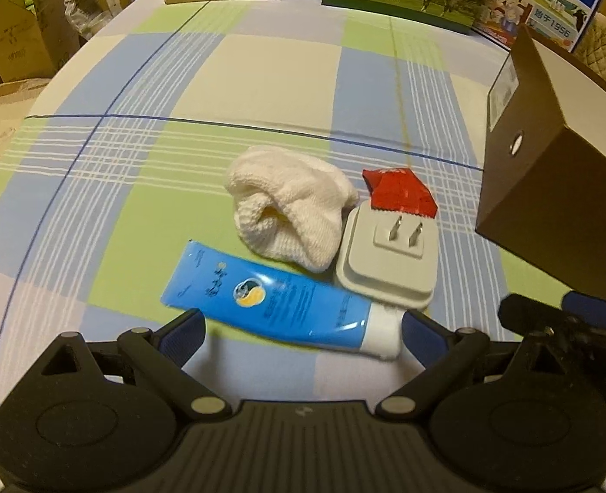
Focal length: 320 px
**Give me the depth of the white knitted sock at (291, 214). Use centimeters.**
Around 17 centimetres

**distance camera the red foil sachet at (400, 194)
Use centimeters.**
Around 20 centimetres

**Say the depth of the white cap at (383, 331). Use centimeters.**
Around 16 centimetres

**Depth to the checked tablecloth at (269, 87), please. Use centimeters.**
Around 29 centimetres

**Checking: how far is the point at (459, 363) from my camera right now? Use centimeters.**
Around 8 centimetres

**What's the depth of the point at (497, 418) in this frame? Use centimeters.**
Around 5 centimetres

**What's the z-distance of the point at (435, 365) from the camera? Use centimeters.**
Around 8 centimetres

